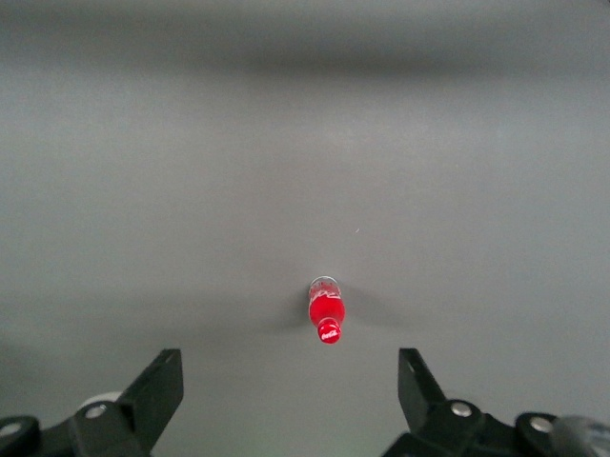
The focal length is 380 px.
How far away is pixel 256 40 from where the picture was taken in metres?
0.58

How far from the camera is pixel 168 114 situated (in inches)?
23.51

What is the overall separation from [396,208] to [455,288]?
171mm

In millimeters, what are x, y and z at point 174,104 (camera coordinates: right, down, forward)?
(-213, -191, 595)

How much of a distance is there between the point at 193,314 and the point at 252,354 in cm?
12.2

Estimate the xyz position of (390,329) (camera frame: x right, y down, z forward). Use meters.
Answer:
(0.137, 0.180, 0.653)

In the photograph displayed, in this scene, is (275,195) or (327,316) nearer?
(327,316)

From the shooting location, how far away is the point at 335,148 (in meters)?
0.61

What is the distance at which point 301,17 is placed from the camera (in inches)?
22.67

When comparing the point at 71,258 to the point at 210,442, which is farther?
the point at 210,442

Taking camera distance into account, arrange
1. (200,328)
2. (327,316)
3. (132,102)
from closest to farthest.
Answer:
(327,316) → (132,102) → (200,328)

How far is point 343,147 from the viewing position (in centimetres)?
60.7

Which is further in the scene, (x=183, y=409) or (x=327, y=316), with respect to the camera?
(x=183, y=409)

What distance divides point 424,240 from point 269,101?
33.8 cm

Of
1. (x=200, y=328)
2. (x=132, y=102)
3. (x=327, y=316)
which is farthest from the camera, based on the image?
(x=200, y=328)

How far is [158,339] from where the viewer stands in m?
0.66

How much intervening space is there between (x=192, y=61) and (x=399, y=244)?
43.8 cm

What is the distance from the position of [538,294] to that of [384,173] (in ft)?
1.10

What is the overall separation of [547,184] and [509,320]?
23.7 cm

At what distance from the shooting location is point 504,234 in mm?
627

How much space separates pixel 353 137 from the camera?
605 millimetres

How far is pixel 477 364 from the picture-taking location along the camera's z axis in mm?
669

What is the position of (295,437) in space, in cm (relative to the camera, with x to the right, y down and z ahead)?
(-2.7, 38.6, 69.2)
